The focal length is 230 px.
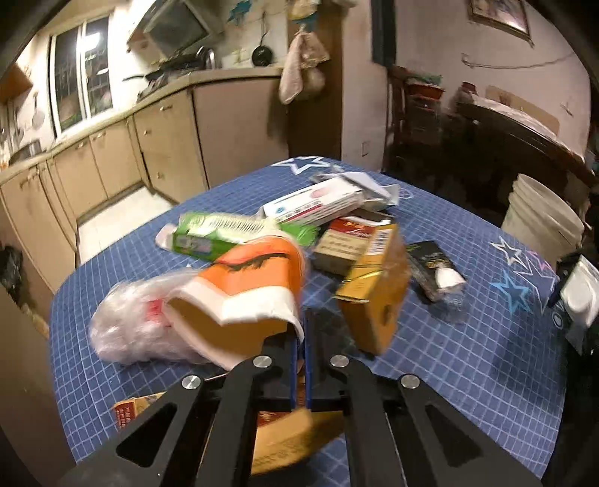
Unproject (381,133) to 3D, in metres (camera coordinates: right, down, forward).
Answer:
(0.570, -0.835, 1.367)

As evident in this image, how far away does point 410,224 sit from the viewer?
0.274 meters

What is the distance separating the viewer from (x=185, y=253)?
0.237 metres

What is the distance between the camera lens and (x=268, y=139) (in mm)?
1033

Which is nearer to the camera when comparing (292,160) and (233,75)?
(292,160)

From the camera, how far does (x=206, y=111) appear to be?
72.2 centimetres

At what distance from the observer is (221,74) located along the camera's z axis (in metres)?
0.649

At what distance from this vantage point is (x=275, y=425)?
9.4 cm

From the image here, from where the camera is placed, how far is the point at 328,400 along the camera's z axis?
0.062 m

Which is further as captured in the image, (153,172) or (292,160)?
(153,172)

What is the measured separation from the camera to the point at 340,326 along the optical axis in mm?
168

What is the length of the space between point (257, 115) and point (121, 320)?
1.051 m

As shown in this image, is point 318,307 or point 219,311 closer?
point 219,311

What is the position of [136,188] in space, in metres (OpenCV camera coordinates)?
(-1.593, -0.647, 1.782)

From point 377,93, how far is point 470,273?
4.539 ft

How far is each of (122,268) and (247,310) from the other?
0.229 metres

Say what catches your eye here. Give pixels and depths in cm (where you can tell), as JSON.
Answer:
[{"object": "yellow box", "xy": [374, 289], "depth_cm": 12.9}, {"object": "white bucket", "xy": [539, 210]}, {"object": "white box", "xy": [318, 202], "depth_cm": 23.9}, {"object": "clear plastic bag", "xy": [127, 326]}, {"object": "blue grid tablecloth", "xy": [468, 337], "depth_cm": 14.9}, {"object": "green box", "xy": [210, 236], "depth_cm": 22.2}]

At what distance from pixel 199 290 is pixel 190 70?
4.536ft
